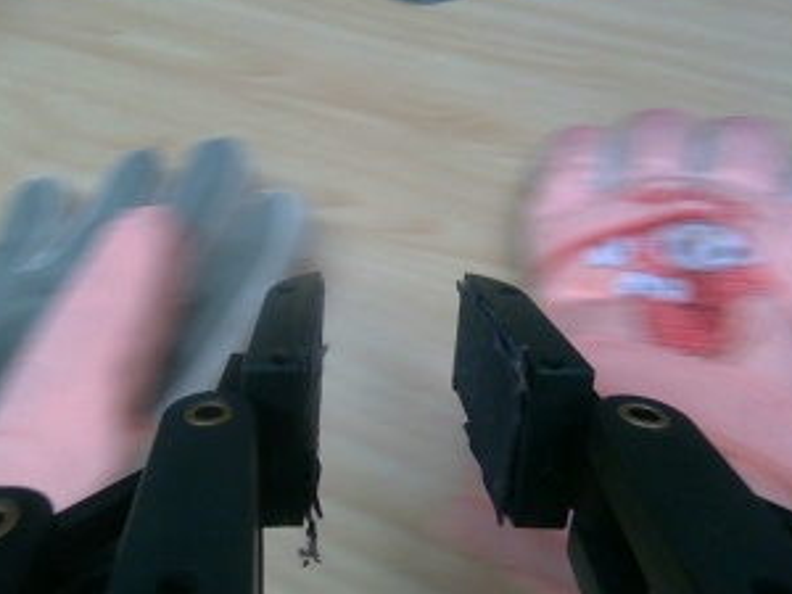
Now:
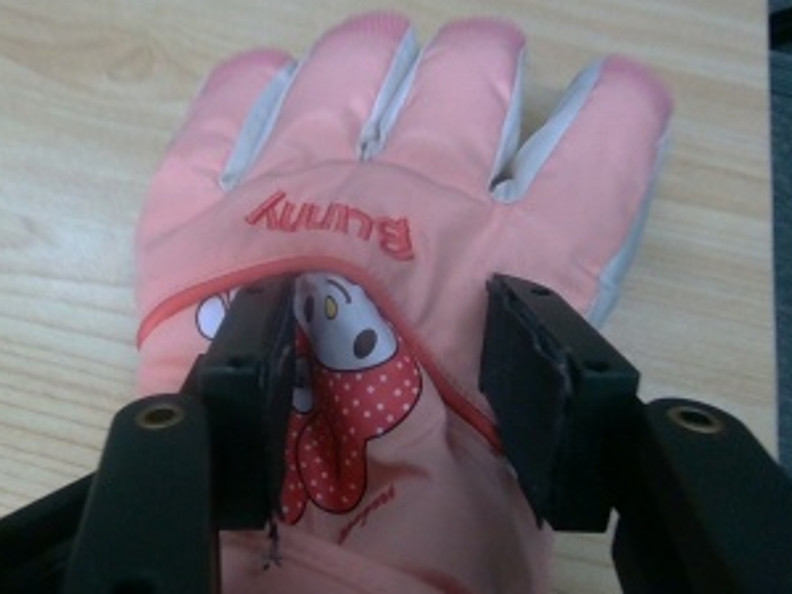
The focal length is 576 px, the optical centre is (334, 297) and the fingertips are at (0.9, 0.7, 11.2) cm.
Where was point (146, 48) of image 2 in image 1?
[490, 122]
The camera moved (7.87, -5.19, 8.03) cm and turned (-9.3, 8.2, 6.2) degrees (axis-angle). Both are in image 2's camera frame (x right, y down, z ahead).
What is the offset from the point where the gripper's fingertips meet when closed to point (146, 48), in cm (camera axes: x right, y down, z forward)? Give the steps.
Same point in image 1: (490, 122)
Lens distortion: small
With the camera's turn undone = (490, 122) rotated by (9.3, -8.2, -6.2) degrees = (386, 8)
Parallax in x = 386 - 146 = 240 px
Pixels from centre = 386 - 334 = 52 px
Depth = (focal length * move right - pixels from centre * move ahead) / parallax = (576 * 7.87 - 52 * 8.03) / 240 = (4533.12 - 417.56) / 240 = 4115.56 / 240 = 17.1 cm
Right of the camera = (x - centre x) * depth / focal length = (146 - 334) * 17.1 / 576 = -5.6 cm
Down from the camera = (y - centre y) * depth / focal length = (48 - 297) * 17.1 / 576 = -7.4 cm
Offset = (right, down, depth) - fingertips = (-5.6, -7.4, 17.1) - (0.9, 0.7, 11.2) = (-6.5, -8.1, 5.9) cm
Would closing now pinch that exact spot? no
